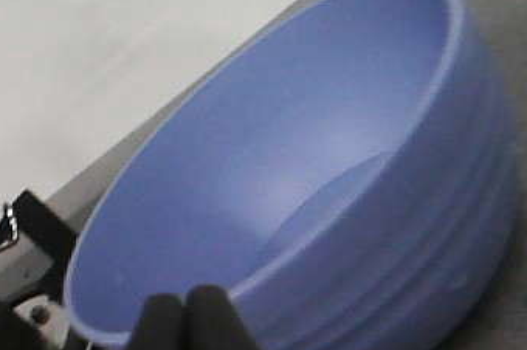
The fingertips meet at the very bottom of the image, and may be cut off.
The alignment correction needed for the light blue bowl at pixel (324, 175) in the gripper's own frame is 6 cm right and 5 cm down.
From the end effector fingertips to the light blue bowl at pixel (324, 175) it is 19 cm.
